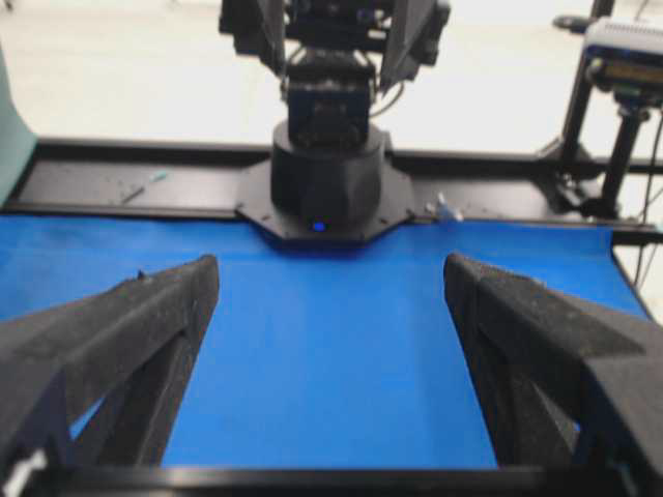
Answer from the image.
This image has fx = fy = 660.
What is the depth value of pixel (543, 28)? 352.5 cm or so.
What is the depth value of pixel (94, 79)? 277.8 cm or so.
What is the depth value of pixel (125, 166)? 84.6 cm or so.
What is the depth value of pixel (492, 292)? 12.6 cm or so.
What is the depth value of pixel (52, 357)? 9.6 cm or so.
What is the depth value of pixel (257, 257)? 68.3 cm or so.
